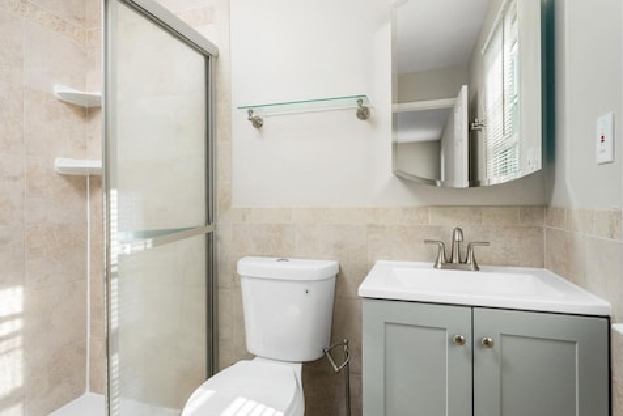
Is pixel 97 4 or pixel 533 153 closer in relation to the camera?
pixel 533 153

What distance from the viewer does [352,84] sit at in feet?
5.28

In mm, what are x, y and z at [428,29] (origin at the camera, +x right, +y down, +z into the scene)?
(461, -707, 1479)

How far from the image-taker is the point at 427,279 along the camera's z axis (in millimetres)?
1447

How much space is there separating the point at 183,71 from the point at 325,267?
3.36 feet

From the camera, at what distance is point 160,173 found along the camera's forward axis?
1418 millimetres

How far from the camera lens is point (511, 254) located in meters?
1.46

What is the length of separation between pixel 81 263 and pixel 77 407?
74cm

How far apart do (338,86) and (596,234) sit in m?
1.07

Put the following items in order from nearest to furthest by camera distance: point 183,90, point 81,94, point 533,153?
point 533,153 < point 183,90 < point 81,94

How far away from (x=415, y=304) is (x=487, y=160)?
67 cm

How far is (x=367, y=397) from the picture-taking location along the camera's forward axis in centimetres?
113

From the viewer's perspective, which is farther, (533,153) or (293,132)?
(293,132)

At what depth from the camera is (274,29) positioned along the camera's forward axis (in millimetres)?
1712

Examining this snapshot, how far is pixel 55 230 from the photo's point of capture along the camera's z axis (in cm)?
187

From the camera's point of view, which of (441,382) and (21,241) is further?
(21,241)

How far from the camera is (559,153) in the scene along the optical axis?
4.22 feet

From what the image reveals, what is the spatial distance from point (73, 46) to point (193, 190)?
115 cm

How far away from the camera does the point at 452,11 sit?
4.75ft

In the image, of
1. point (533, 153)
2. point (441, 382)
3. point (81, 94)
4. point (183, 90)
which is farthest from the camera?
point (81, 94)

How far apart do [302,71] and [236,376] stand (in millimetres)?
1288

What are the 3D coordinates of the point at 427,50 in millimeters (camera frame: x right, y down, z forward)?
(455, -623, 1478)

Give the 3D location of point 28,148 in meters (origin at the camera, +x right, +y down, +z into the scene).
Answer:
(-1.35, -0.28, 1.74)
